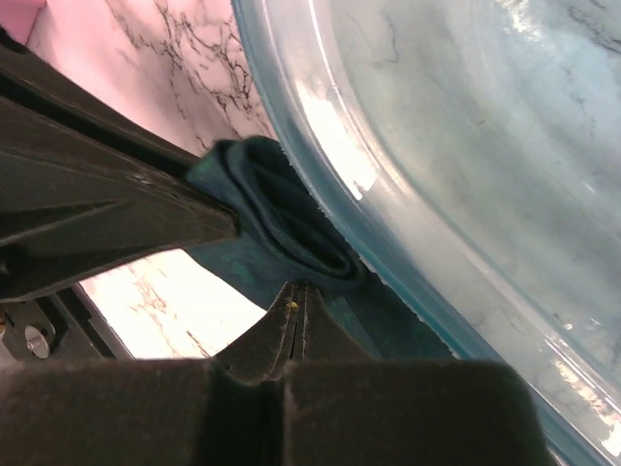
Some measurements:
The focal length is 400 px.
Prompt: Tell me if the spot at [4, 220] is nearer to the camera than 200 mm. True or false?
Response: True.

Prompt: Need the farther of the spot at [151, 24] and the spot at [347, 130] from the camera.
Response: It would be the spot at [151, 24].

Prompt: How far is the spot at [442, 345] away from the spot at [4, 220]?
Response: 151 mm

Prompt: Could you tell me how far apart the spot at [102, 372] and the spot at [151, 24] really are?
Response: I get 190 mm.

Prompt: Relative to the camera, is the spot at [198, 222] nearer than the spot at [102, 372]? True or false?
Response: False.

